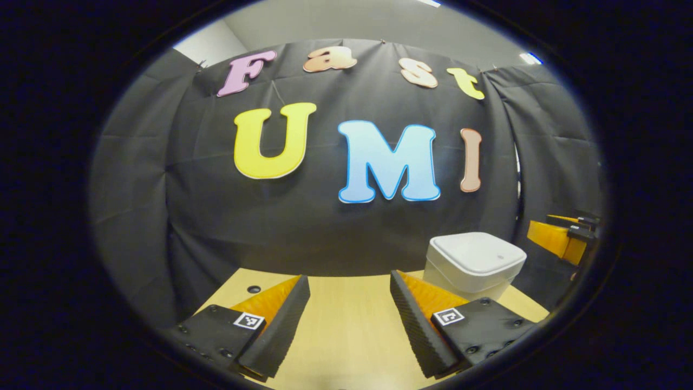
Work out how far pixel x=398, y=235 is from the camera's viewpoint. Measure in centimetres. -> It's 64.5 cm away.
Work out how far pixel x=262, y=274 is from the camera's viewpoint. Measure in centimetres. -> It's 62.4 cm away.
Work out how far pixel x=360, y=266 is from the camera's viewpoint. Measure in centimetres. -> It's 65.0 cm away.
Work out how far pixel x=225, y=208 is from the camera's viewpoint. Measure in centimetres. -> It's 57.4 cm away.
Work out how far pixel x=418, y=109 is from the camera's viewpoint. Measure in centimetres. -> It's 58.7 cm away.
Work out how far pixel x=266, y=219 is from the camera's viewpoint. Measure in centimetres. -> It's 59.4 cm away.
